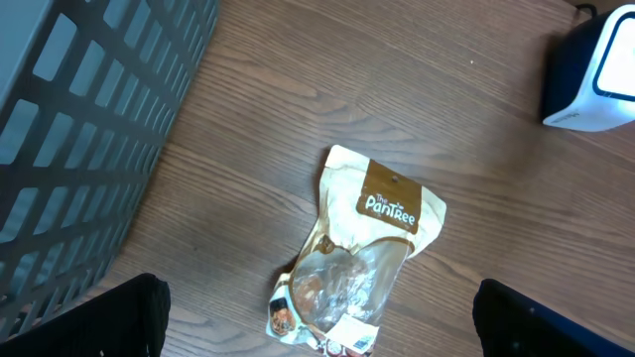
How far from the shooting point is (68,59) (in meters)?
0.138

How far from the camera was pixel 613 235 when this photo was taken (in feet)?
1.392

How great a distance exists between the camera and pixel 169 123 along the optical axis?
0.327 meters

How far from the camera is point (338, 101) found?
0.381 metres

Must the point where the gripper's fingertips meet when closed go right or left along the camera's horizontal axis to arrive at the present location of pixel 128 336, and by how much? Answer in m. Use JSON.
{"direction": "left", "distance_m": 0.048}

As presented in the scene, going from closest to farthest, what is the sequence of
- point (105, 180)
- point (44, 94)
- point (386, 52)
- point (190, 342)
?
point (44, 94) → point (105, 180) → point (190, 342) → point (386, 52)

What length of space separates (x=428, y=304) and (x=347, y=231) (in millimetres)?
148

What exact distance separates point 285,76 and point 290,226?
0.173 metres

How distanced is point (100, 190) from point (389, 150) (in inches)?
11.46

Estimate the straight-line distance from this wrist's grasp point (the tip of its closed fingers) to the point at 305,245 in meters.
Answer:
0.278

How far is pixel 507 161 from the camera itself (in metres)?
0.407

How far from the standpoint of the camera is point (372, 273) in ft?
1.089

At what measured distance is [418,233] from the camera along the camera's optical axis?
0.338 metres

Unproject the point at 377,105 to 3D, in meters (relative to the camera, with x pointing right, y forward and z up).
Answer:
(0.070, 0.387, 0.089)

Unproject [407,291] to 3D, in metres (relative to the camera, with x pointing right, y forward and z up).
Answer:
(0.105, 0.384, -0.133)

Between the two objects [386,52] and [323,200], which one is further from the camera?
[386,52]

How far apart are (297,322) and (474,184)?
0.267 metres

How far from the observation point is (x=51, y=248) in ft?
0.627

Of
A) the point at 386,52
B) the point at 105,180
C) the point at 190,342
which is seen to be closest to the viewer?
the point at 105,180

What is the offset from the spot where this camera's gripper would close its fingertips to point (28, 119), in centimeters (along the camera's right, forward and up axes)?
(-11.8, 3.5, 5.8)

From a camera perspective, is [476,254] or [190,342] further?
[476,254]

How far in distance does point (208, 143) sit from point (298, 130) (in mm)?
101

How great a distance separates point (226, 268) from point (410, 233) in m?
0.203

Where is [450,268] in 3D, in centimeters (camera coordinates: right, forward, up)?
(16.1, 39.2, -10.8)

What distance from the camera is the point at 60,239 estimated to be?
196 mm

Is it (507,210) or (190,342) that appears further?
(507,210)

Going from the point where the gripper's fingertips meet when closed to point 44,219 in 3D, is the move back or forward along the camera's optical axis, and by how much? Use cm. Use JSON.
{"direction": "forward", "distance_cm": 7.6}
